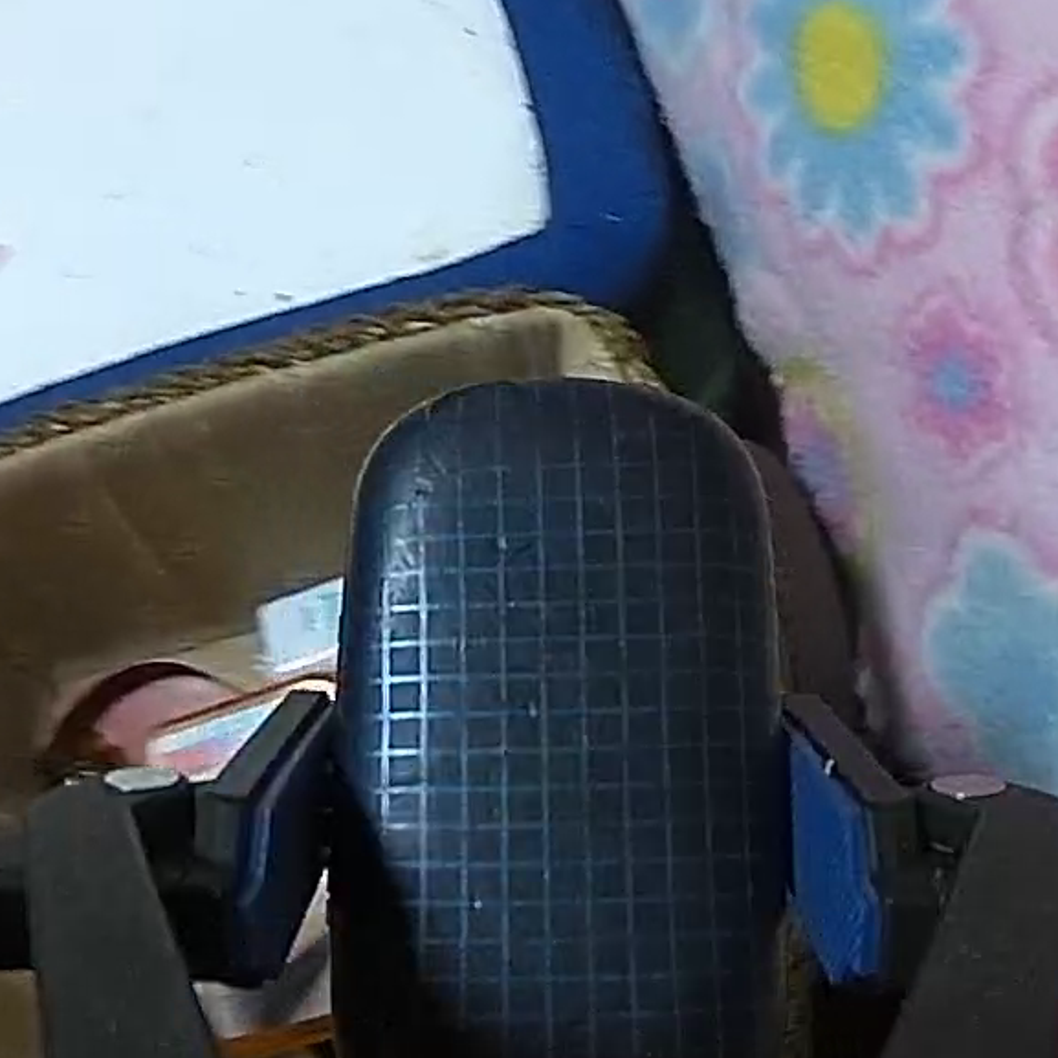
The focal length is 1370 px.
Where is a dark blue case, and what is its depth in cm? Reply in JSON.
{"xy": [565, 741], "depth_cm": 12.2}
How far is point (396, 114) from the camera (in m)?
0.38
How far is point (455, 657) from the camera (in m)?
0.12
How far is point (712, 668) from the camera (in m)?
0.13
